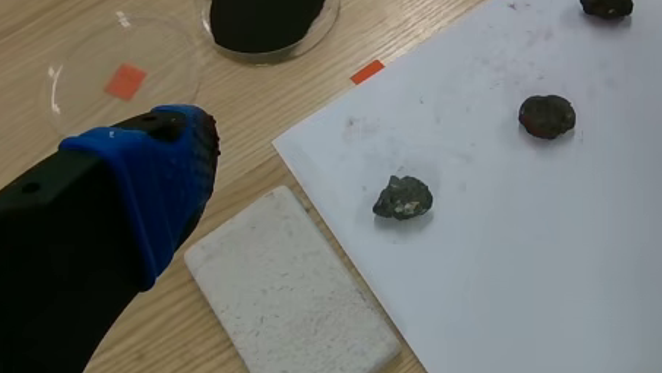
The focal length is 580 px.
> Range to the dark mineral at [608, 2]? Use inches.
~12.8 in
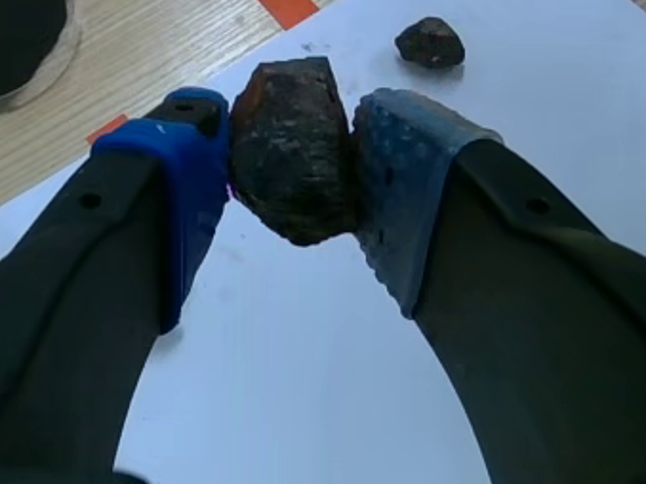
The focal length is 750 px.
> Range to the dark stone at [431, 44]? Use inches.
~12.5 in
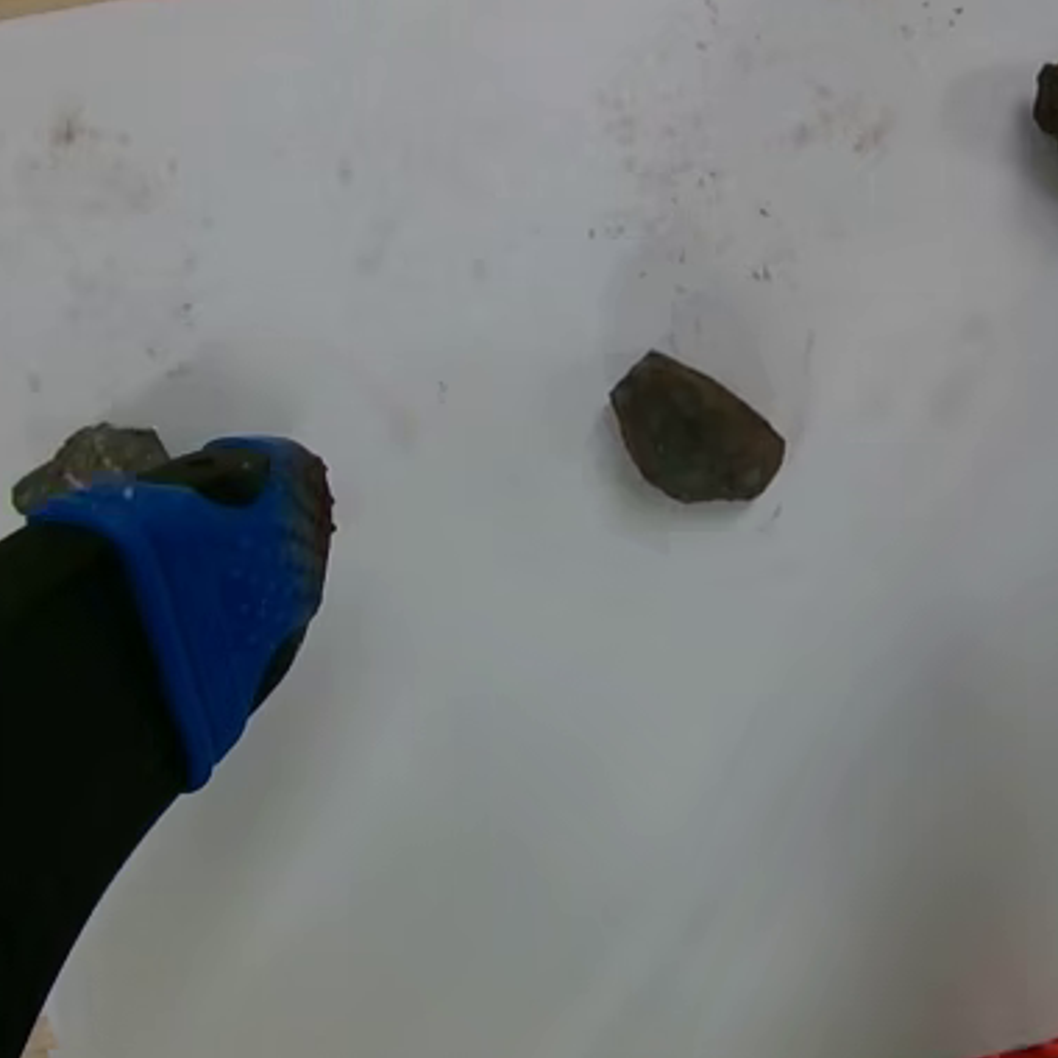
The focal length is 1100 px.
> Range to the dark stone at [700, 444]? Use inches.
~6.6 in
